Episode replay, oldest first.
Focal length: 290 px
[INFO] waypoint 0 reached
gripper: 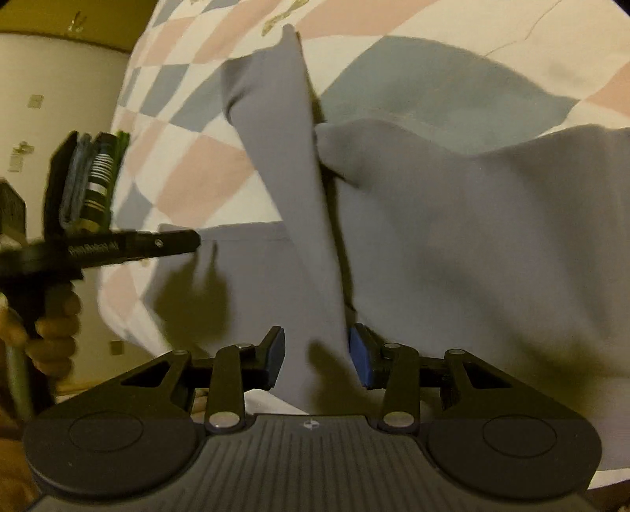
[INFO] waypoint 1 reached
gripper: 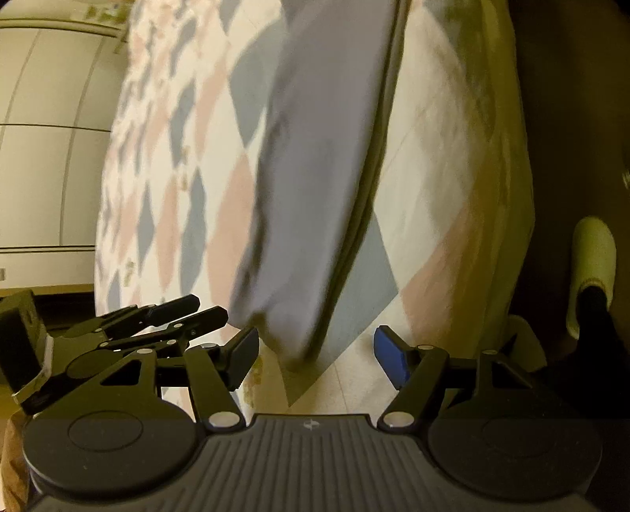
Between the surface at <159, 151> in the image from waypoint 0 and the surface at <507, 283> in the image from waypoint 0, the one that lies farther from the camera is the surface at <159, 151> in the image from waypoint 0.
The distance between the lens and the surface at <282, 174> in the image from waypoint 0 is 8 inches.
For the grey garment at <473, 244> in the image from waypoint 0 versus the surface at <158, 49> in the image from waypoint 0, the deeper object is the surface at <158, 49> in the image from waypoint 0.
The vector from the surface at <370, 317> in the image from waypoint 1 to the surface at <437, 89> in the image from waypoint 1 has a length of 7 inches.
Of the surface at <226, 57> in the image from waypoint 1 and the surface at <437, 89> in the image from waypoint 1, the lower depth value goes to the surface at <437, 89> in the image from waypoint 1.
